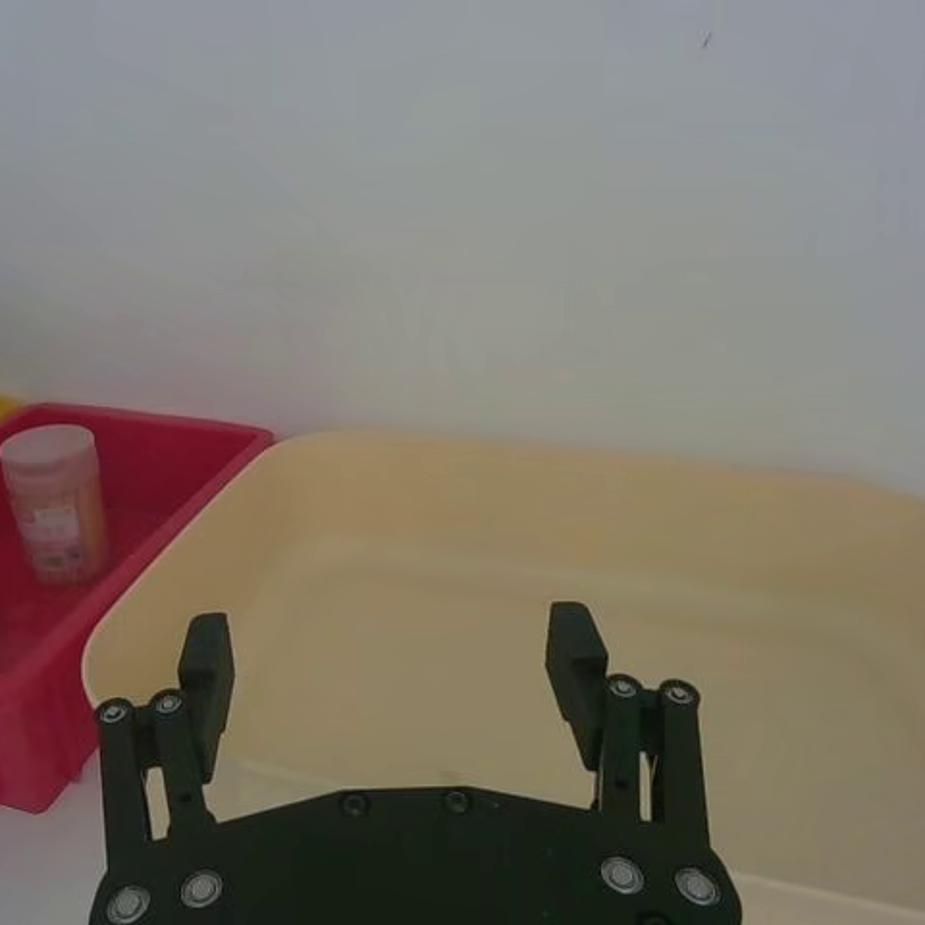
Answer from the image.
Distance of the pink-lidded jar near [51, 463] from the lens? Measure in cm. No need to be exact. Leave out the unit. 39
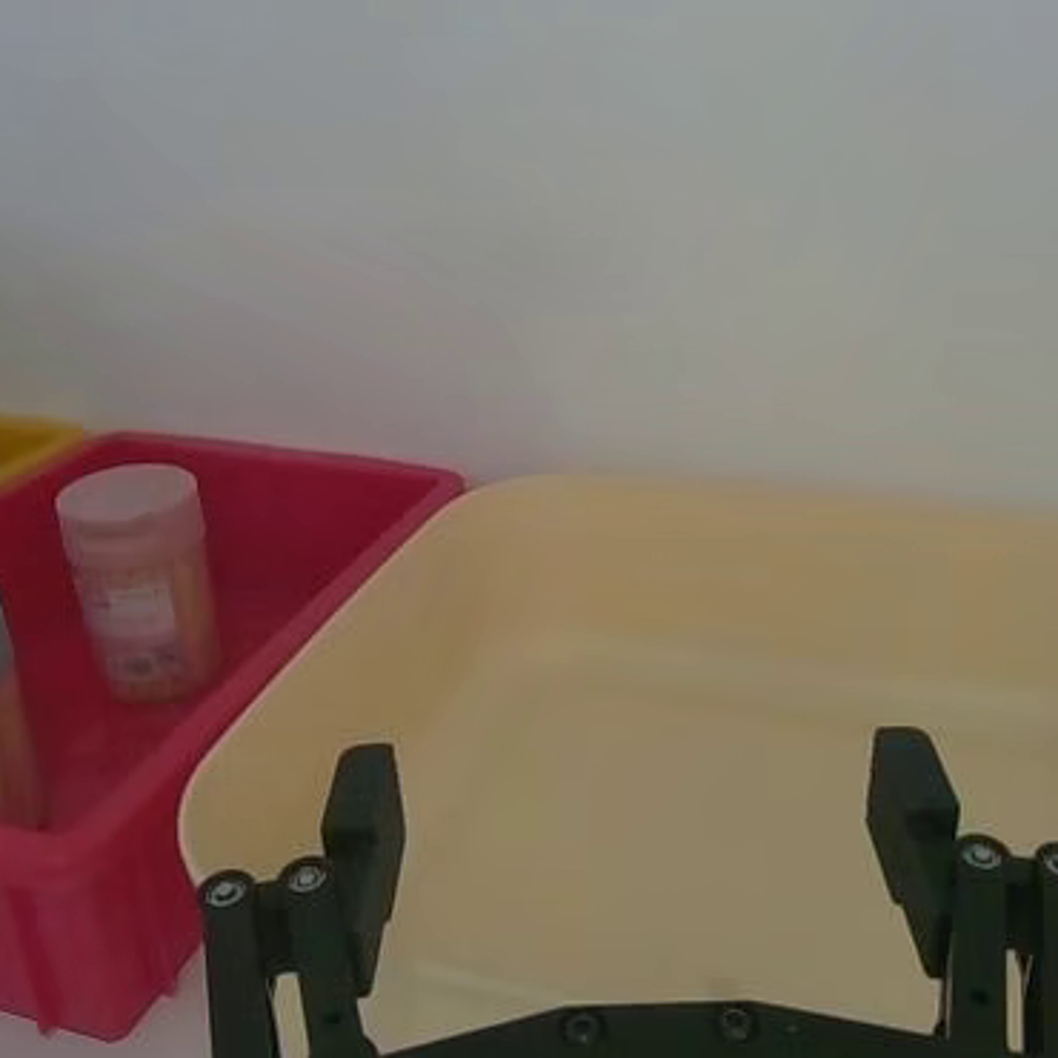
Distance of the pink-lidded jar near [132, 521] from the lens? Measure in cm. No need to be exact. Leave out the unit. 39
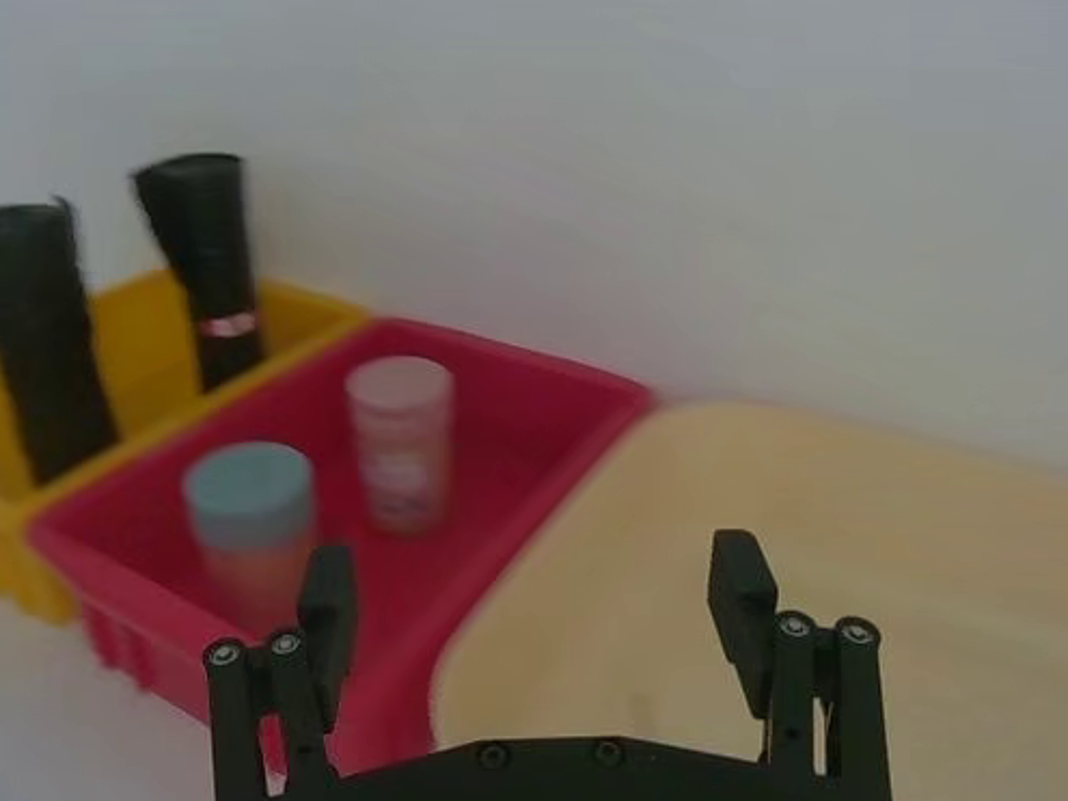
Distance of the taller black roll near [18, 249] from the lens? Measure in cm. No need to be exact. Leave out the unit. 37
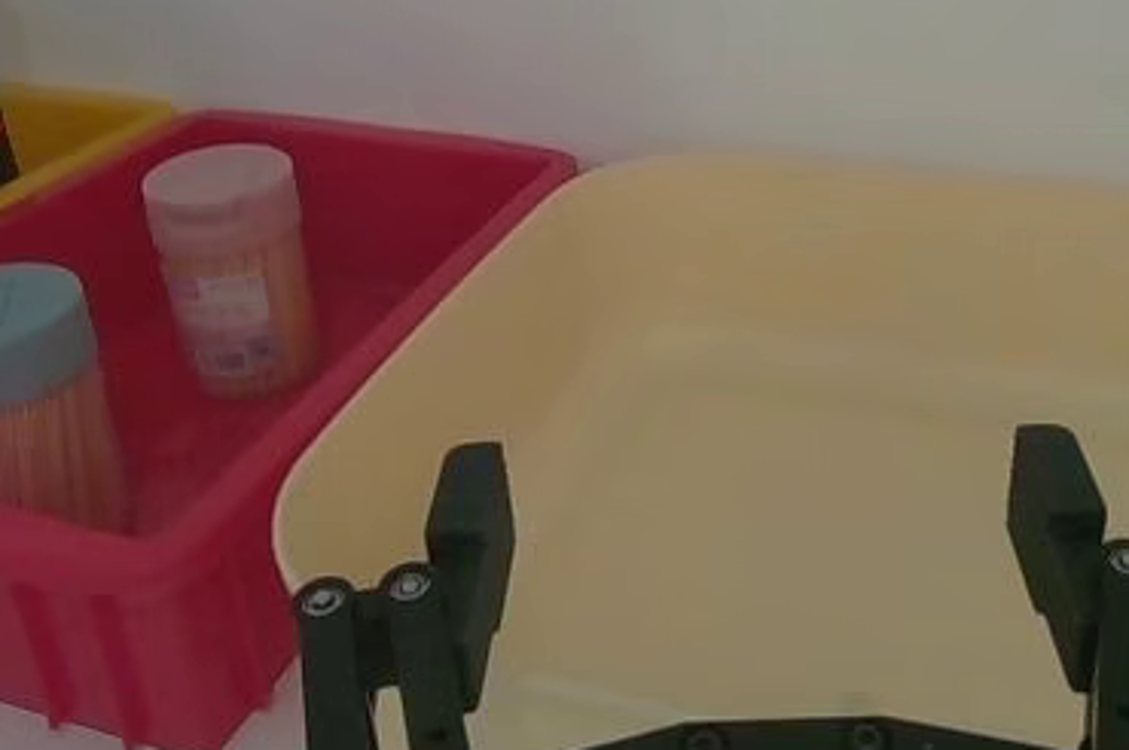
Distance of the pink-lidded jar near [224, 205] from the lens? Measure in cm. No need to be exact. Leave out the unit. 39
